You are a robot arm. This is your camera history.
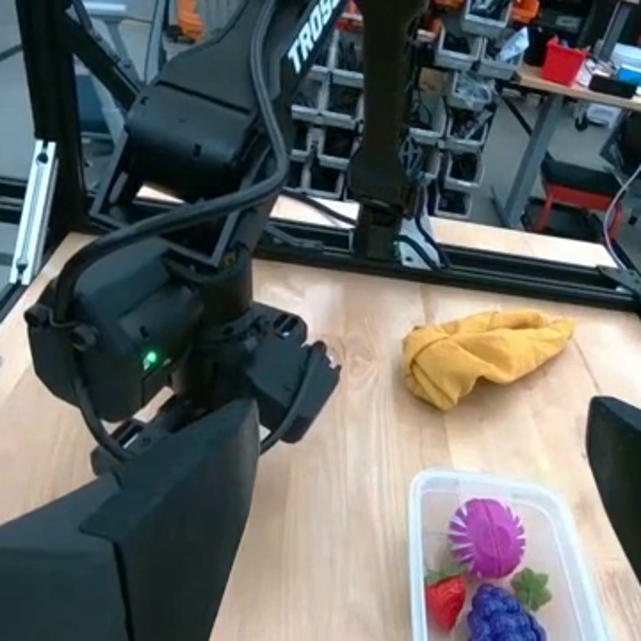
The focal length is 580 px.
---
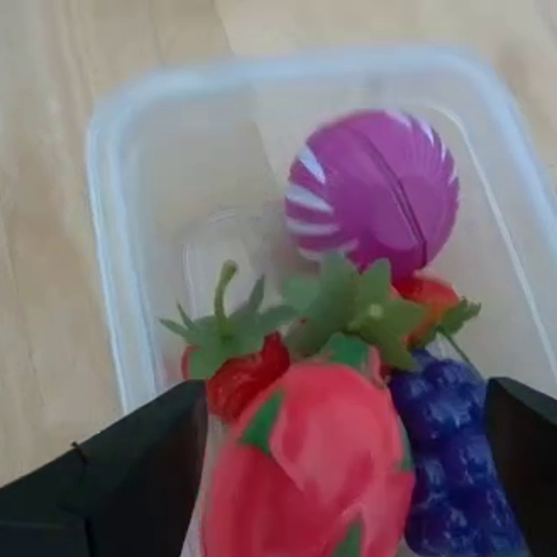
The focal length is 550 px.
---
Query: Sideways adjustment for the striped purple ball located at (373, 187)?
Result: Roughly 1.2 cm to the right.
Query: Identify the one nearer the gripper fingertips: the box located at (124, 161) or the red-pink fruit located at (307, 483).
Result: It's the red-pink fruit that's closer.
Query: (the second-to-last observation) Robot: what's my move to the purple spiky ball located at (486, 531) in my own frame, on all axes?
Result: Estimate: 7.5 cm to the right, 22.2 cm down and 23.1 cm forward.
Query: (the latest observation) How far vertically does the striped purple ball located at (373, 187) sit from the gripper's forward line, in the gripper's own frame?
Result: Go 3.4 cm up.
